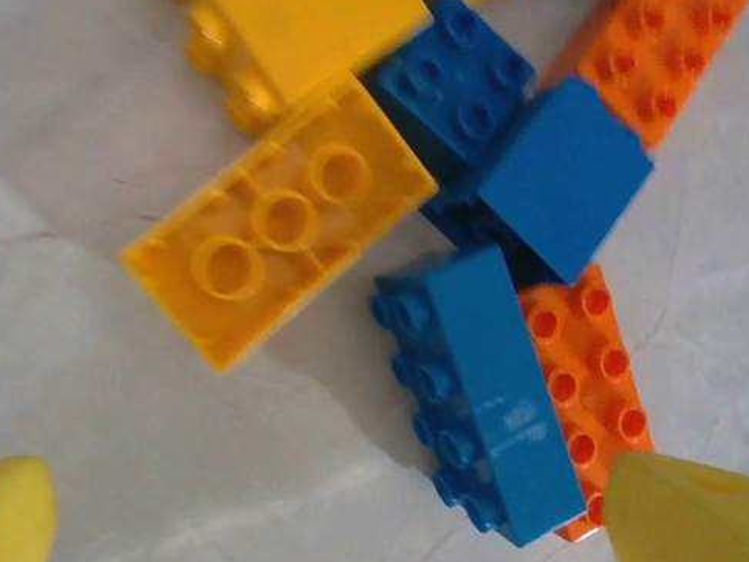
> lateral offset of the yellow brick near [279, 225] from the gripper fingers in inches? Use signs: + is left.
+0.4
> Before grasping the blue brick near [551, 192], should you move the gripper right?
Yes
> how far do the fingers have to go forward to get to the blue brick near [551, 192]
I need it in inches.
2.4
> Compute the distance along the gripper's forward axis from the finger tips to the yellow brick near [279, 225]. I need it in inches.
2.1
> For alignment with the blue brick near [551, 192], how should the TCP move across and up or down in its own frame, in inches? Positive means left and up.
(-2.0, +1.0)
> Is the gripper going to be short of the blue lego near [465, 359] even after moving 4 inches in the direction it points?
No
